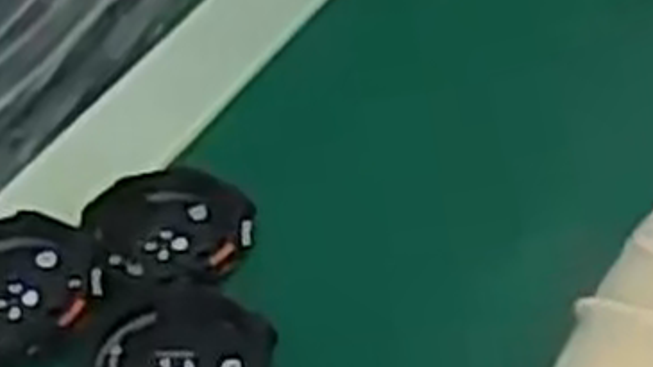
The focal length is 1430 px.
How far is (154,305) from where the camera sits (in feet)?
1.325

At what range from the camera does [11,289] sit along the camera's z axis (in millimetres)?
412

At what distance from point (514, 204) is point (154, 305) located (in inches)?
9.50

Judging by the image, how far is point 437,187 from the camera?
0.585m

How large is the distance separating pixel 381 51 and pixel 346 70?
15 millimetres

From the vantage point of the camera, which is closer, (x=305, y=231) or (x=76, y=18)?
(x=76, y=18)

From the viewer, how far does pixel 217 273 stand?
1.355ft

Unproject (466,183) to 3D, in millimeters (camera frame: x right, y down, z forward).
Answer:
(57, 0, 586)

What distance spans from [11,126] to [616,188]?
0.280 m

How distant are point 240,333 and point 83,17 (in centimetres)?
13.9

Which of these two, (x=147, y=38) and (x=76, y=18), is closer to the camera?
(x=76, y=18)

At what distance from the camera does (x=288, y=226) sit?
1.865 ft

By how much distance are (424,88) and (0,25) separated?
174 mm

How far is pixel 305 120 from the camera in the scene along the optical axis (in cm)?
53.5

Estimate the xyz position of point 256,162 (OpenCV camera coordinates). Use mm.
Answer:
(-26, -8, 540)

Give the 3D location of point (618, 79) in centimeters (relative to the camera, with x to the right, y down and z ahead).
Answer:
(11.6, -4.1, 57.3)

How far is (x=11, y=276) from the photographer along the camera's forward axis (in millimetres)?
414

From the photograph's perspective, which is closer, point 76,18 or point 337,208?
point 76,18

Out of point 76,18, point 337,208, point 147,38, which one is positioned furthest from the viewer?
point 337,208

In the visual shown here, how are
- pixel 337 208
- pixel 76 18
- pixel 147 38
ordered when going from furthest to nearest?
pixel 337 208 > pixel 147 38 > pixel 76 18

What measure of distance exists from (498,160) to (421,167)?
3.6 centimetres

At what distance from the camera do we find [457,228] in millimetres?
601

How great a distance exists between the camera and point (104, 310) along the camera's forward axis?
39.9cm
